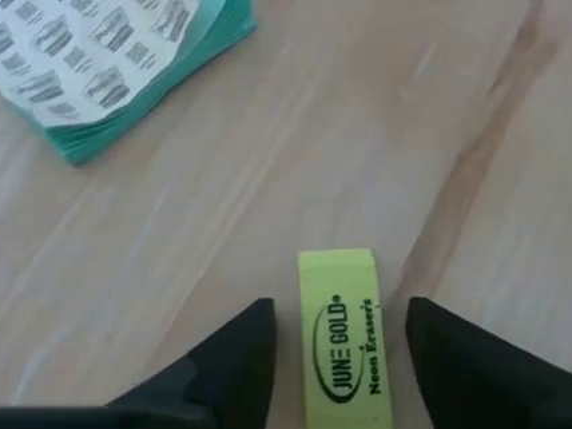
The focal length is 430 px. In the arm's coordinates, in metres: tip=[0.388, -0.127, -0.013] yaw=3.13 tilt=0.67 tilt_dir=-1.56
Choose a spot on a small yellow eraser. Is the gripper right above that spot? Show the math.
Small yellow eraser: pixel (345, 350)
Going straight down, the gripper lands at: (344, 319)
Offset right in the image ≈ 0.000 m
Offset up in the image ≈ -0.008 m
Image right, in the arm's axes = (cos(yaw), sin(yaw)) = (cos(3.13), sin(3.13)) = (-1.000, 0.012)
Image up, in the arm's axes = (-sin(yaw), cos(yaw)) = (-0.012, -1.000)
Move = offset right × image right + offset up × image up = 0.000 × (-1.000, 0.012) + (-0.008) × (-0.012, -1.000) = (0.000, 0.008) m
New position = tip + move = (0.388, -0.127) + (0.000, 0.008) = (0.388, -0.119) m
Distance to move = √(0.000² + 0.008²) = 0.008 m
Lined up (within 0.02 m)? 0.008 < 0.02, so yes
